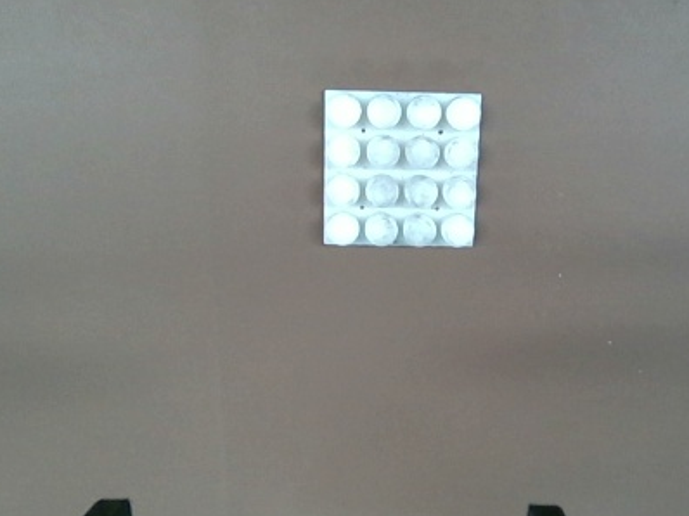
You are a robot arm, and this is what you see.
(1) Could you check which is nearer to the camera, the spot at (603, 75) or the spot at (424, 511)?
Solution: the spot at (603, 75)
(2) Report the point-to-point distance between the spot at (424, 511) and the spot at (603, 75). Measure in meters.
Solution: 0.426 m
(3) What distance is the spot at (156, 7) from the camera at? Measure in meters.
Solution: 0.541 m
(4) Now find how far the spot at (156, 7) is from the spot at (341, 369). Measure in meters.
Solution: 0.338 m
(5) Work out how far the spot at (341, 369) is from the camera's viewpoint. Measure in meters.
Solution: 0.603 m
